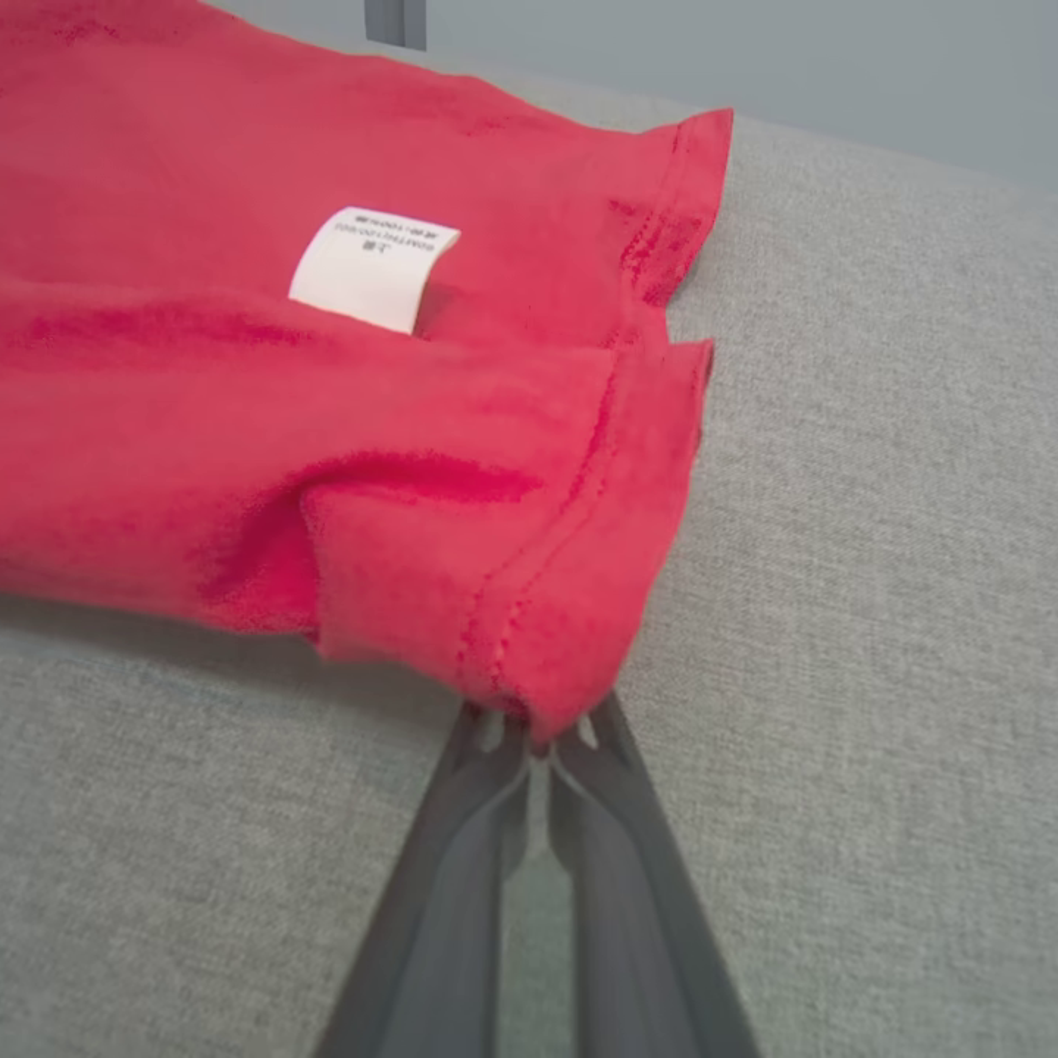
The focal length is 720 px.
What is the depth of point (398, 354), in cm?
14.1
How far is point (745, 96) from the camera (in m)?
0.53
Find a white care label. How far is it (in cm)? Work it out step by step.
Position in the image: (371, 254)
Edges: (309, 246), (425, 280)
Size in the image = sqrt((425 - 309)^2 + (280 - 246)^2) = 121 px
Real size ≈ 2.3 cm
Distance = focal length * real size / size in the image = 720 * 2.3 / 121 = 13.7 cm
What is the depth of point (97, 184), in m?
0.17
